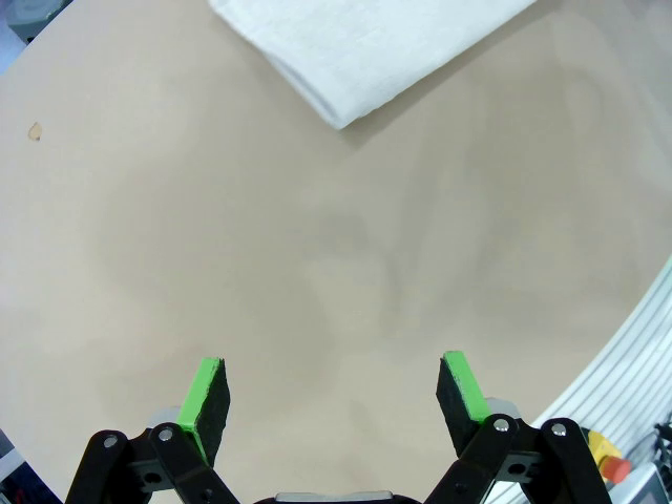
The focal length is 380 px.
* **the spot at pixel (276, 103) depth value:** 26.6 cm
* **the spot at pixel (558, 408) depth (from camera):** 44.6 cm
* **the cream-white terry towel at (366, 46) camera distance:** 26.8 cm
